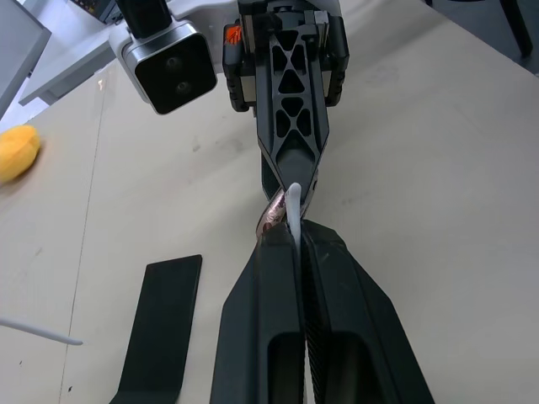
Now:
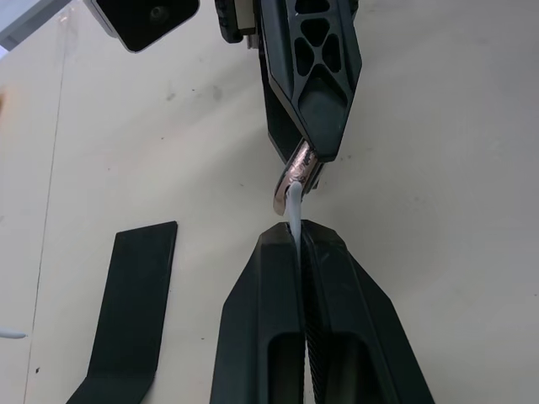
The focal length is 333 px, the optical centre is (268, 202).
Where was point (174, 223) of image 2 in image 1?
[199, 256]
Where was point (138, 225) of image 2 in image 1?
[166, 259]
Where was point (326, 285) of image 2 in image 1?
on the gripper
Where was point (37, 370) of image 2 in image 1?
[70, 389]
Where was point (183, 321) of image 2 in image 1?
[205, 342]
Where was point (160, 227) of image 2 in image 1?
[186, 260]
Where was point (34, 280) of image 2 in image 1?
[70, 308]
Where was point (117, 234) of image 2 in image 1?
[147, 265]
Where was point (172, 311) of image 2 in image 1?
[195, 333]
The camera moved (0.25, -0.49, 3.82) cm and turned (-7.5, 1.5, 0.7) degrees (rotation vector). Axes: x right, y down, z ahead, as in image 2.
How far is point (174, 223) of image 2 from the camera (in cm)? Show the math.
Same point in image 1: (199, 256)
Lens distortion: small
With the camera's turn undone = (199, 256) rotated by (7.5, -1.5, -0.7) degrees = (191, 213)
Parallax in x = 191 - 174 = 17 px
Pixels from centre = 191 - 268 = -77 px
Depth = (focal length * move right - pixels from centre * move ahead) / parallax = (333 * 0.25 - (-77) * 3.82) / 17 = (83.25 - (-294.14)) / 17 = 377.39 / 17 = 22.2 cm
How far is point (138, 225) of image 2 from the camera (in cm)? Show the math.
Same point in image 1: (166, 259)
Lens distortion: small
With the camera's turn undone = (166, 259) rotated by (7.5, -1.5, -0.7) degrees = (158, 216)
Parallax in x = 158 - 138 = 20 px
Pixels from centre = 158 - 268 = -110 px
Depth = (focal length * move right - pixels from centre * move ahead) / parallax = (333 * 0.25 - (-110) * 3.82) / 20 = (83.25 - (-420.2)) / 20 = 503.45 / 20 = 25.2 cm
